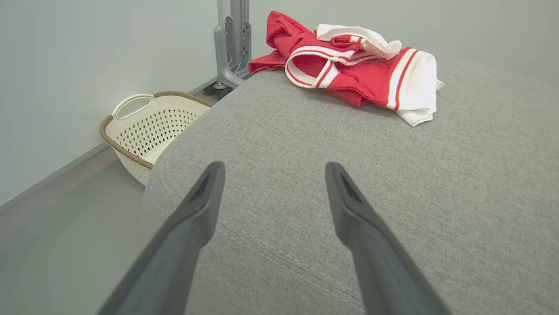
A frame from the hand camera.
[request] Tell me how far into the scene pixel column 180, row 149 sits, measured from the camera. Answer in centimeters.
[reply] Its depth is about 24.9 cm.
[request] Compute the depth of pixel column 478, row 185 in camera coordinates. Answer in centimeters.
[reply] Maybe 21.3 cm.
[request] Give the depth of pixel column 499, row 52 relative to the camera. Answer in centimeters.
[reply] Roughly 64.6 cm from the viewpoint.
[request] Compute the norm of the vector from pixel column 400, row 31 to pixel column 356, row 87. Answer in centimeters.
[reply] I'd say 59.9 cm.
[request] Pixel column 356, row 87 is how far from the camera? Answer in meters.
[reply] Its depth is about 0.265 m.
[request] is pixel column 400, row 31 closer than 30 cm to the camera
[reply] Nope
